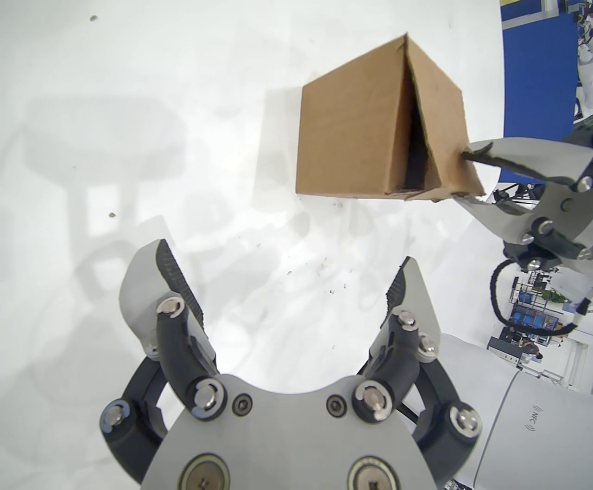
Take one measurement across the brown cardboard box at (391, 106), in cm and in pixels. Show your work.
True span ≈ 7.9 cm
Edges: (389, 197), (393, 40)
Span in the image = √((393 - 389)² + (197 - 40)²) = 157 px
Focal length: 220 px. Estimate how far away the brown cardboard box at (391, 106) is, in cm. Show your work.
Depth = focal length × true span / span in the image = 220 × 7.9 / 157 = 11.1 cm
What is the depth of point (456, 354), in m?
0.391
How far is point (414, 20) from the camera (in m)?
0.224
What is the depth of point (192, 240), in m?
0.141
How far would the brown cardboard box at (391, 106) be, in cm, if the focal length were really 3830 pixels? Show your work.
Depth = focal length × true span / span in the image = 3830 × 7.9 / 157 = 192.7 cm
